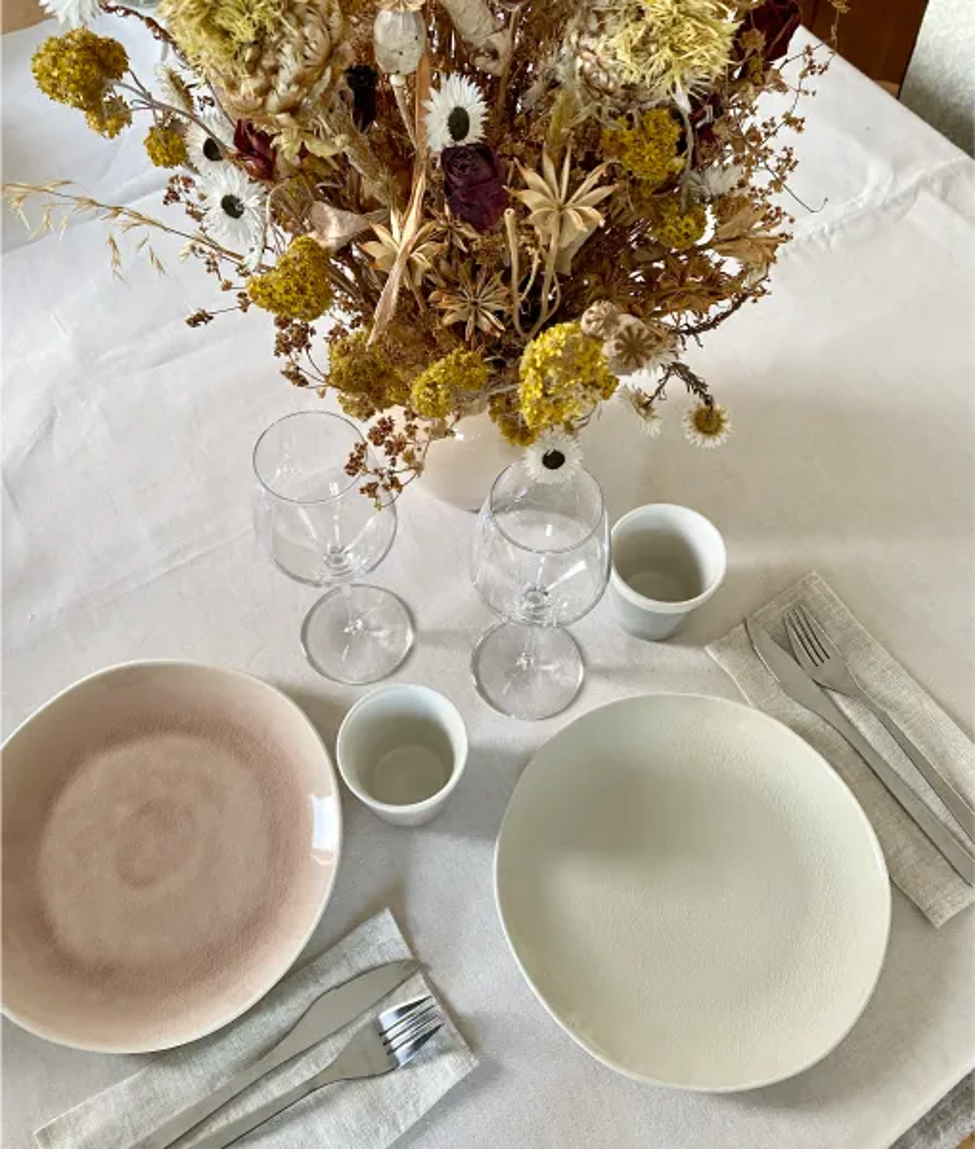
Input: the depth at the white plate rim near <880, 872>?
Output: I'd estimate 34.7in.
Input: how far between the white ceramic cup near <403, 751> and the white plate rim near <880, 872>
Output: Estimated: 11.9in.
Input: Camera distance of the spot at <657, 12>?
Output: About 27.3in from the camera.
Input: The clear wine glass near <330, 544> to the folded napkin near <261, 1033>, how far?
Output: That's roughly 11.8in.
